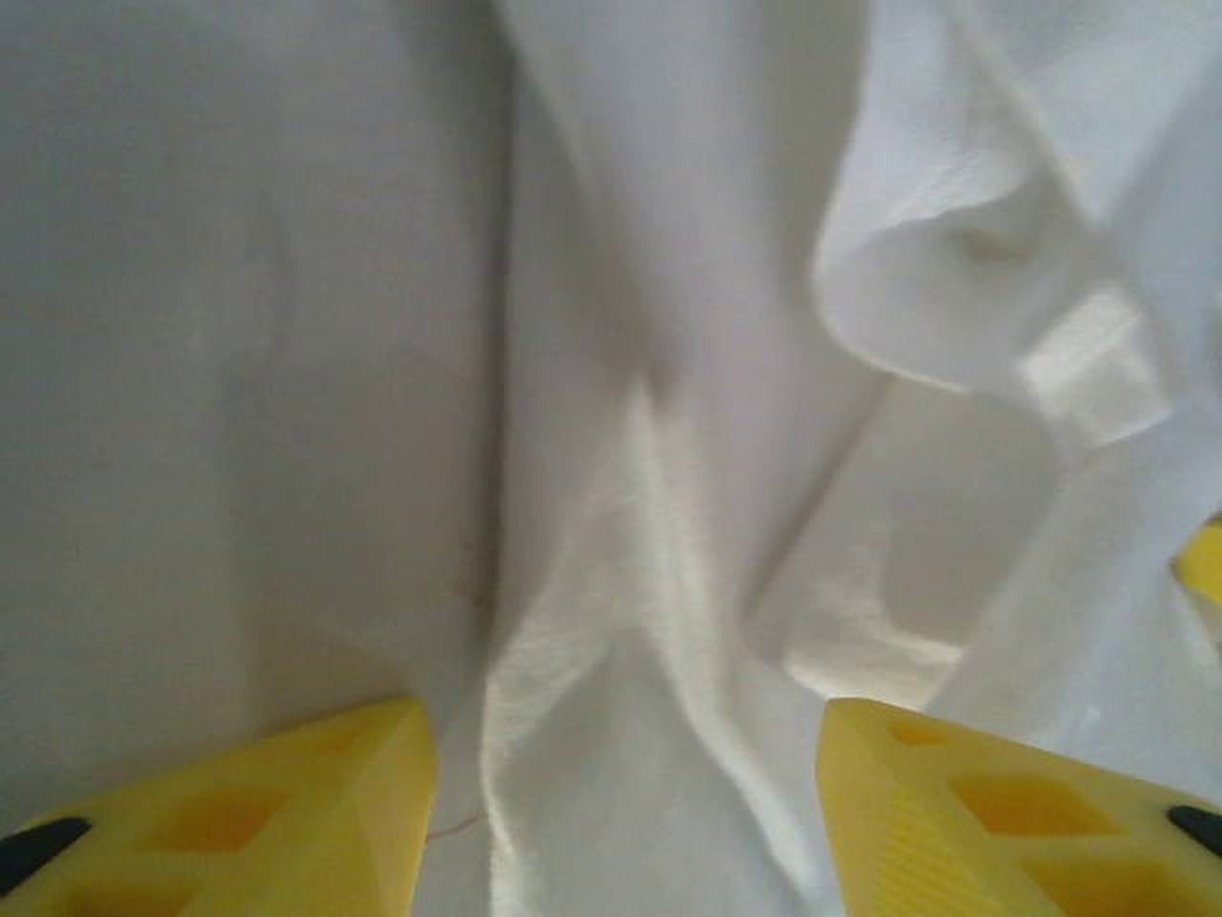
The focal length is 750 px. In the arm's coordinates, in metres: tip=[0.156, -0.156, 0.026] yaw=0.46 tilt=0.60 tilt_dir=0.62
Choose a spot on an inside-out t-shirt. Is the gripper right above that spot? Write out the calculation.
Inside-out t-shirt: at (669, 287)
Spot straight below the gripper: (582, 695)
Offset right in the picture: about 0.013 m
Offset up in the picture: about 0.053 m
Picture right, in the arm's axes = (cos(yaw), sin(yaw)) = (cos(0.46), sin(0.46)) = (0.896, 0.444)
Picture up, in the arm's axes = (-sin(yaw), cos(yaw)) = (-0.444, 0.896)
Move = offset right * picture right + offset up * picture up = 0.013 * (0.896, 0.444) + 0.053 * (-0.444, 0.896) = (-0.012, 0.053) m
Goal = tip + move = (0.156, -0.156) + (-0.012, 0.053) = (0.144, -0.103) m
Distance to move = sqrt((-0.012)^2 + 0.053^2) = 0.054 m
Lined up (within 0.02 m)? 0.054 >= 0.02, so no
